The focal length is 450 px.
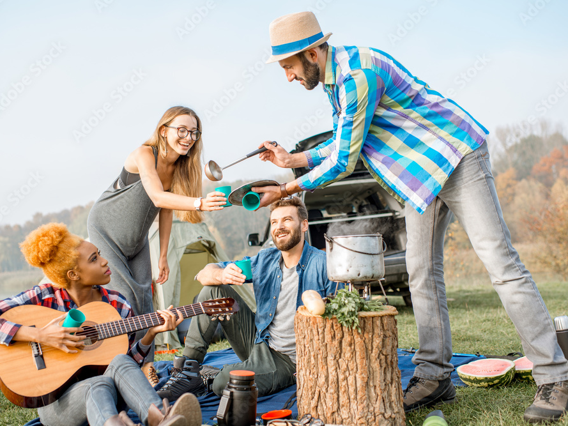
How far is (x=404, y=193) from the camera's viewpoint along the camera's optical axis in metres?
2.48

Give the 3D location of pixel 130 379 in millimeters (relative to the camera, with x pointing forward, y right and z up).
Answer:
(2230, -758, -820)

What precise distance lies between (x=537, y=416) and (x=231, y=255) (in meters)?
15.9

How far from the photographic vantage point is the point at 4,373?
232 centimetres

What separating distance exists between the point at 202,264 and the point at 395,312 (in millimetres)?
4851

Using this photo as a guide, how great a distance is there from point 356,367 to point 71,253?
1.74m

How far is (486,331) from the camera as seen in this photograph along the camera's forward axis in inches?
207

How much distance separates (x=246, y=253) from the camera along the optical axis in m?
17.5

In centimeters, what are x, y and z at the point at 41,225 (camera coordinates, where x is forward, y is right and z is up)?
(275, -148, -7)

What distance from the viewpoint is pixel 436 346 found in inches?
104

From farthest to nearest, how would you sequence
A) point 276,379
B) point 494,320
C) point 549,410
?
1. point 494,320
2. point 276,379
3. point 549,410

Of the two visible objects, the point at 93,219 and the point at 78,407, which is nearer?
the point at 78,407

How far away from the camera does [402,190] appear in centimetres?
249

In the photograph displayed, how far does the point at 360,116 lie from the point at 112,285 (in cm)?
209

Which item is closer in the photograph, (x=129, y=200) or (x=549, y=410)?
(x=549, y=410)

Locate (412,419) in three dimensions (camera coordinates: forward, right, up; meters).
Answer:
(2.49, 0.70, -1.13)

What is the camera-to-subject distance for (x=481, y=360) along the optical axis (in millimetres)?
3199

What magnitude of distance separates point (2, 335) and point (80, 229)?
44.3 ft

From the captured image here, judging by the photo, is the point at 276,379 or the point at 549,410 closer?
the point at 549,410

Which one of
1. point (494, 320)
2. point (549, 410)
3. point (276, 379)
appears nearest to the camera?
point (549, 410)

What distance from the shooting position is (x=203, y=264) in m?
6.88

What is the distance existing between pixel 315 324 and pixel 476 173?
1158 millimetres

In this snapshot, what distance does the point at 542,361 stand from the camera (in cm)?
228
